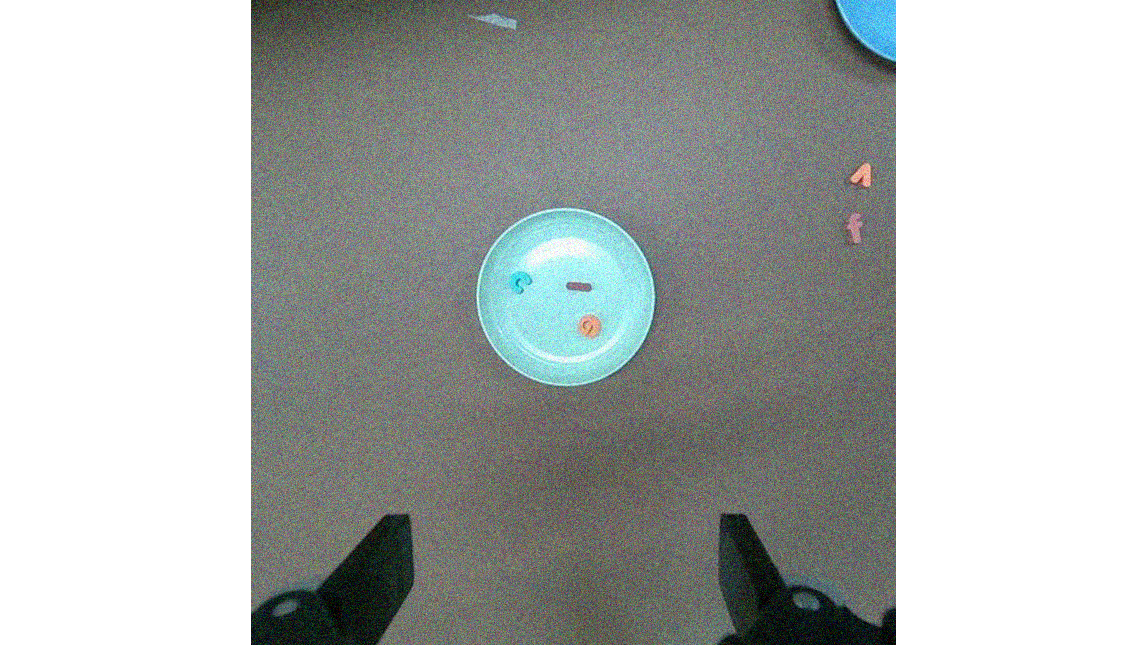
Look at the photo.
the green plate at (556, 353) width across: 19.8 centimetres
